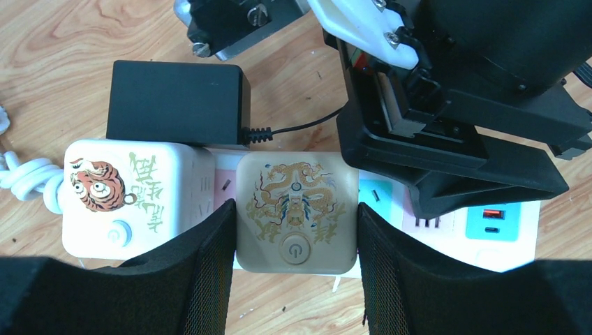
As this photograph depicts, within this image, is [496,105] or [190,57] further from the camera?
[190,57]

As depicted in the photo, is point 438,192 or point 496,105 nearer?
point 496,105

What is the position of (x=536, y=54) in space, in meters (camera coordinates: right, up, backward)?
(0.070, 0.035, -0.088)

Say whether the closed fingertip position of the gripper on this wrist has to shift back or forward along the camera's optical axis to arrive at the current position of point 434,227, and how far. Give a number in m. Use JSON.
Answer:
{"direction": "forward", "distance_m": 0.045}

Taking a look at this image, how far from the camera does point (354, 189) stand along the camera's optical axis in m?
0.14

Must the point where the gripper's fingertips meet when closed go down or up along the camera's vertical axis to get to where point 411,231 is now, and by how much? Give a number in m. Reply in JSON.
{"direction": "down", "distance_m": 0.021}

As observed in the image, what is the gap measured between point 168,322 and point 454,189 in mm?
132

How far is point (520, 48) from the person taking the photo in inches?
3.47

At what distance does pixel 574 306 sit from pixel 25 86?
1.043 feet

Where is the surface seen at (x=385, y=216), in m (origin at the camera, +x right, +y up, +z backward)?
(0.055, -0.030, -0.195)

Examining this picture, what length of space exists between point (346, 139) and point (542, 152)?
9.6 centimetres

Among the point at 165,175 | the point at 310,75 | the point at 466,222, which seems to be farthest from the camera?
the point at 310,75

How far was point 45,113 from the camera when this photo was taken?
227 millimetres

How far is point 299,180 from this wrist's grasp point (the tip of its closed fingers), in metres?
0.02

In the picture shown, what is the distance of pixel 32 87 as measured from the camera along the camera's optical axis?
226 mm

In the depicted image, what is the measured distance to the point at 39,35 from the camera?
0.22m

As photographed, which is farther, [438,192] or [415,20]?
[438,192]

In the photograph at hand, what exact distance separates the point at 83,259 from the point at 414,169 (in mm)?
253

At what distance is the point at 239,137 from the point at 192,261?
0.09 metres

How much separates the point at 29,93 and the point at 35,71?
17mm

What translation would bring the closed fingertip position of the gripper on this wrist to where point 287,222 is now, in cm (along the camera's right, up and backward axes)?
(-0.6, -0.5, 1.6)

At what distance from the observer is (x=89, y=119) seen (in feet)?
0.74

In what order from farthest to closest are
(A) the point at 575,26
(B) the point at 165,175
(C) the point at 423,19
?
(B) the point at 165,175 > (C) the point at 423,19 > (A) the point at 575,26

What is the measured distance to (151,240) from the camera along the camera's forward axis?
0.14m

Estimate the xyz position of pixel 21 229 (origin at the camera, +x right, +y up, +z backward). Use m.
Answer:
(-0.218, -0.046, -0.233)

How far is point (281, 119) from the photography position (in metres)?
0.22

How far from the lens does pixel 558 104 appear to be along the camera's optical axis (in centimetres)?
10.4
